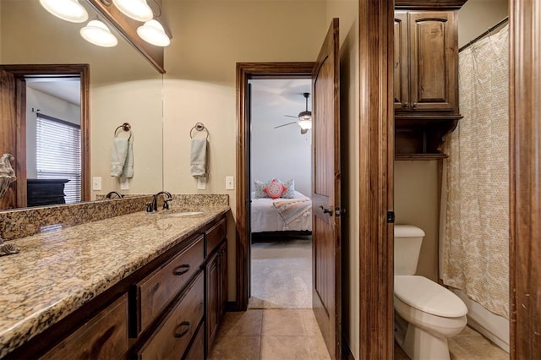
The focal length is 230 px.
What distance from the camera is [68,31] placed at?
1.21m

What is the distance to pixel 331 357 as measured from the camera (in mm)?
1405

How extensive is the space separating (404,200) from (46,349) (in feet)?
7.38

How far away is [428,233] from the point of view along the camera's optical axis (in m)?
2.02

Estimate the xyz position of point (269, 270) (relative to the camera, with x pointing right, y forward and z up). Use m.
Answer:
(-0.02, 2.95, -1.16)

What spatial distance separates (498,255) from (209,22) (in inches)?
116

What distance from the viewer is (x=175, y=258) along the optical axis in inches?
37.3

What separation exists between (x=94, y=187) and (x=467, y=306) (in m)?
2.85

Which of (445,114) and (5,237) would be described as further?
(445,114)

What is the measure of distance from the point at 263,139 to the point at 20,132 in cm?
529

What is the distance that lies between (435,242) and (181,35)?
2.95m

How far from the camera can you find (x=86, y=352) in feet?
1.66

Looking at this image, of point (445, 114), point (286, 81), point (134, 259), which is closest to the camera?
point (134, 259)

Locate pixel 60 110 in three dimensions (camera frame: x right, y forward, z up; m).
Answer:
(-1.06, 1.15, 0.35)

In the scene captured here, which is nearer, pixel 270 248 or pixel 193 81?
pixel 193 81

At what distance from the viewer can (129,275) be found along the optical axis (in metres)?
0.68

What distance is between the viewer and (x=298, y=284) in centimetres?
253

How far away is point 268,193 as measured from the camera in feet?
17.2

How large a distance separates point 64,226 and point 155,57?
1544 mm

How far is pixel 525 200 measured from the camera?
504 millimetres

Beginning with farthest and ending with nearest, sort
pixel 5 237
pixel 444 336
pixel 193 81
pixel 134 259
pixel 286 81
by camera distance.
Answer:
pixel 286 81 > pixel 193 81 > pixel 444 336 > pixel 5 237 > pixel 134 259

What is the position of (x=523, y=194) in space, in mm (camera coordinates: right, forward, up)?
(562, 507, -33)

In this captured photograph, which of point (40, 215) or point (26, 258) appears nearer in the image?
point (26, 258)
